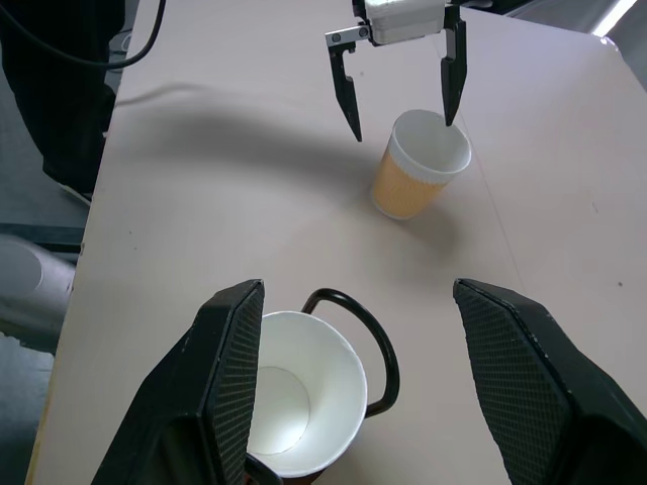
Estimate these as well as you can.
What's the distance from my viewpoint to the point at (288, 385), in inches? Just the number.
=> 10.6
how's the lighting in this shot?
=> it's fairly soft and a bit dim, with blurry shadows on the table.
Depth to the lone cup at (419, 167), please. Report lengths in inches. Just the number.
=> 12.7
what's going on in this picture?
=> a gripper's black jaws are around a white-lined pot with black handles on a pale table, with a paper cup and another robot gripper further back.
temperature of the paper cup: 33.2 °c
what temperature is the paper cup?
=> the paper cup is at 33.2 °c.
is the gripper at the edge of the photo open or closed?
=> it's open
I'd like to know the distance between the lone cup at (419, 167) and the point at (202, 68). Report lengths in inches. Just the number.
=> 10.2
